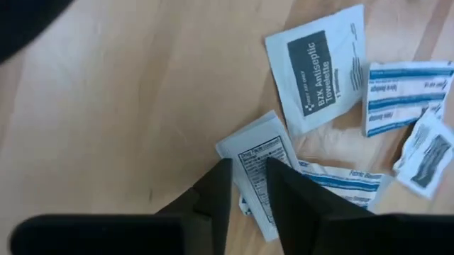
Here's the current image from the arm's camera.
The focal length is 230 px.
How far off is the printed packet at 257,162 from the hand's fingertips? 0.2 inches
